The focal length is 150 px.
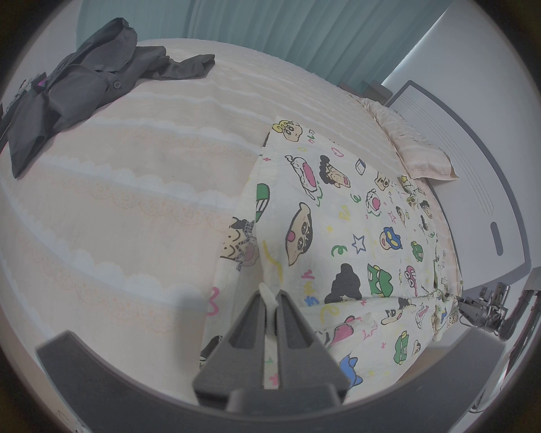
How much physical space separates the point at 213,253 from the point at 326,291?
3.67 inches

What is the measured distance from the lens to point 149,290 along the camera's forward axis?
73mm

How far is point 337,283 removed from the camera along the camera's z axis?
11.3 centimetres

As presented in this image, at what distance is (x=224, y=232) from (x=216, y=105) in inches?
7.29

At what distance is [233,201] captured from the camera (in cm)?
12.2

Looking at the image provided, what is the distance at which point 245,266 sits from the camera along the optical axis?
10.2 cm

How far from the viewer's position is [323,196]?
16.1 cm

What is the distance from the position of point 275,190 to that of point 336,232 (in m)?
0.079

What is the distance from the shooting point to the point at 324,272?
0.114 meters

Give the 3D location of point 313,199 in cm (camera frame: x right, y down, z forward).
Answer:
(4.6, -1.8, 15.1)

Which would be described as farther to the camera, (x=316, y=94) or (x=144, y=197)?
(x=316, y=94)

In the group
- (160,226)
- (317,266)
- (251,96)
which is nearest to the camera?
(160,226)

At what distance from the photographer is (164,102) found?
144 mm

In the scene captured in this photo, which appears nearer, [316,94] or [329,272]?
[329,272]

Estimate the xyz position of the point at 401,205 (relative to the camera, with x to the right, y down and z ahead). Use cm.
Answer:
(28.5, -2.4, 24.9)

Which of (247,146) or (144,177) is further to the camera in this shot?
(247,146)

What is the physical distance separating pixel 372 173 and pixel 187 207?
29.6cm

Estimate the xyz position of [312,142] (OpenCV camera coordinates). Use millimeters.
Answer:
(62, -108, 194)

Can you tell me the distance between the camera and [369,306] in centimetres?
10.4

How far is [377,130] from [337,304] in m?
0.749

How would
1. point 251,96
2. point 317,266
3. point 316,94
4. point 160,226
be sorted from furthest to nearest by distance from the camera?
1. point 316,94
2. point 251,96
3. point 317,266
4. point 160,226

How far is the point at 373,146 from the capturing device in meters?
0.346
